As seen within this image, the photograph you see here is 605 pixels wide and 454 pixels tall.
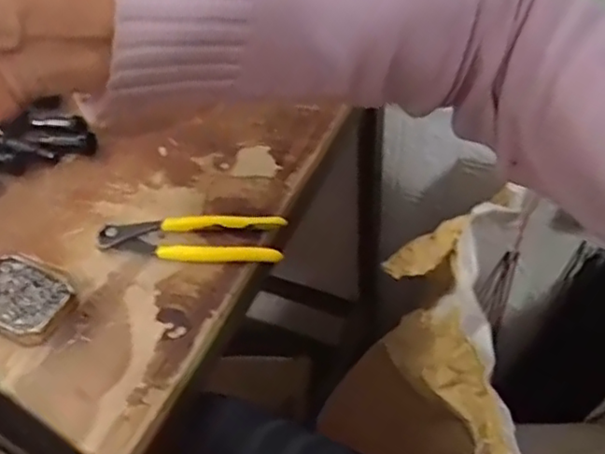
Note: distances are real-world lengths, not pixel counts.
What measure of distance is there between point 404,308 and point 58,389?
2.297 ft

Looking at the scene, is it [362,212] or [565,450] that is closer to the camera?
[565,450]

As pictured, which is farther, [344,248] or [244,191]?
[344,248]

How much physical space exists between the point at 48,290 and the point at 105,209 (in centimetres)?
10.3

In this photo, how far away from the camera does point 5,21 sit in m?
0.181

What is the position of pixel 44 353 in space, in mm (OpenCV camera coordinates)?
(-204, 100, 495)

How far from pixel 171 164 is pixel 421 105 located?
36.4 centimetres

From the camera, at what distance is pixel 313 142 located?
0.610m

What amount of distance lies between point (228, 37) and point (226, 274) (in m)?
0.316

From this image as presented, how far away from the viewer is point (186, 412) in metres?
0.476

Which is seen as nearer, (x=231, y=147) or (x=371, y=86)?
(x=371, y=86)

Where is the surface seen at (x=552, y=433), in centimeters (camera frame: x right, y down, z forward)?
(33.2, 27.5, 86.2)

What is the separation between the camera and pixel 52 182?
0.625 meters

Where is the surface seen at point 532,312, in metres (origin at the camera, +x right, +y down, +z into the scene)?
(0.339, 0.126, 0.954)

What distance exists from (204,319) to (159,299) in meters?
0.044

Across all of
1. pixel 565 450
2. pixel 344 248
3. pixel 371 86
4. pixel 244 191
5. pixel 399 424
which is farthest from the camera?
pixel 344 248

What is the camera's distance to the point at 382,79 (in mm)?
292

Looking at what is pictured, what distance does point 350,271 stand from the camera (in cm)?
116.1

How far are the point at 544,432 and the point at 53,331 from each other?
0.667 metres

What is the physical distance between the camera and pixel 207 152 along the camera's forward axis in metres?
0.640

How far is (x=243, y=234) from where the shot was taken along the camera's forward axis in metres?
0.556

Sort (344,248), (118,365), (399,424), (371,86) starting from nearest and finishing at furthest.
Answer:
1. (371,86)
2. (118,365)
3. (399,424)
4. (344,248)

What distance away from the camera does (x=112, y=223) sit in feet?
1.883
